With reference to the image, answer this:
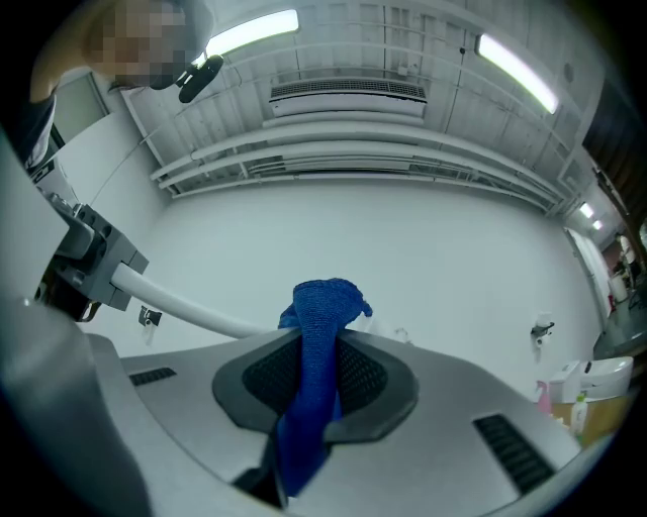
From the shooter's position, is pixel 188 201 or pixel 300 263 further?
pixel 188 201

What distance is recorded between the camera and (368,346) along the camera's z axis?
0.243ft

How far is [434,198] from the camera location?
119.8 cm

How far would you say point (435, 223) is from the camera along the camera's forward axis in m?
1.033

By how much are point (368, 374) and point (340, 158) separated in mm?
1581

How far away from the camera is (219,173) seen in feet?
5.544

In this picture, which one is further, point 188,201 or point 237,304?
point 188,201

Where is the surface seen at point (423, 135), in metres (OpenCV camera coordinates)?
(0.836, -0.972, 0.922)

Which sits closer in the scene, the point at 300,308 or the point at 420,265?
the point at 300,308

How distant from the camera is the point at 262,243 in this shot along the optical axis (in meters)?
1.058

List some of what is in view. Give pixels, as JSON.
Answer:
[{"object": "shaft", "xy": [182, 302]}, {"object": "grey grip", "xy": [87, 266]}]

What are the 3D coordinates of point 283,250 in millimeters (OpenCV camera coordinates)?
(-251, -22, 1006)

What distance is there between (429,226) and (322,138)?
3.784 ft

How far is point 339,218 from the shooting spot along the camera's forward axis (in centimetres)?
112.5

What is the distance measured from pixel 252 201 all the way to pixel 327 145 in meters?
0.859

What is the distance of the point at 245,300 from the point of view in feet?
2.728

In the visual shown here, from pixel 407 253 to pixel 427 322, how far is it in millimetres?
436

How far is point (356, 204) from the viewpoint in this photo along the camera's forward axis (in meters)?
1.202
